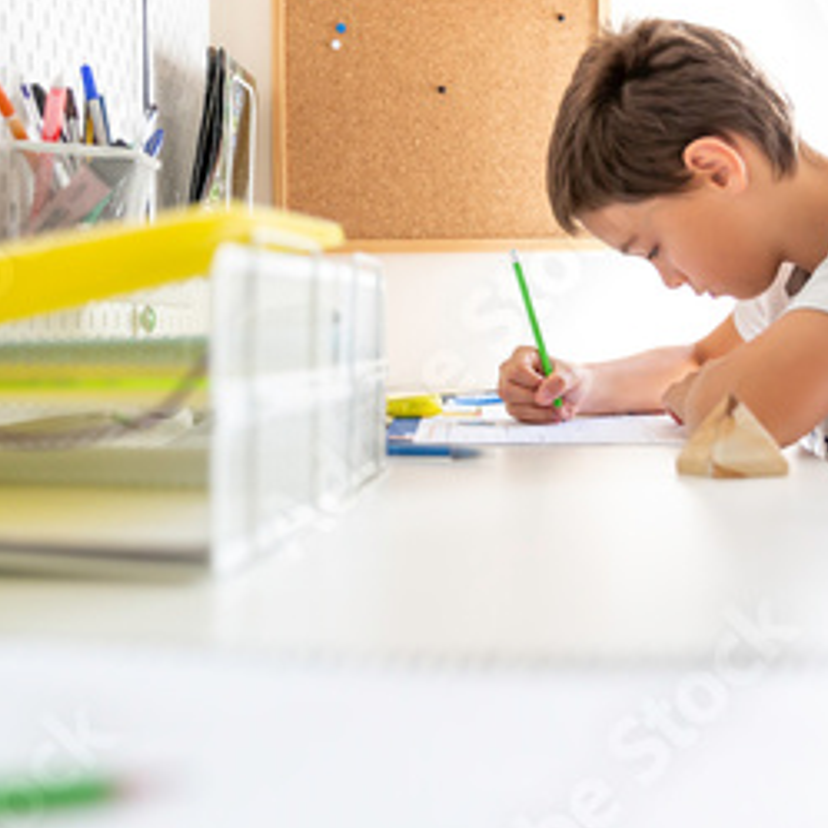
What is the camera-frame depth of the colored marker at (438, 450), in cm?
78.1
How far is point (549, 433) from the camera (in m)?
0.957
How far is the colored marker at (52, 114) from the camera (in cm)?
97.9
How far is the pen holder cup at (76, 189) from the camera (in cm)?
94.2
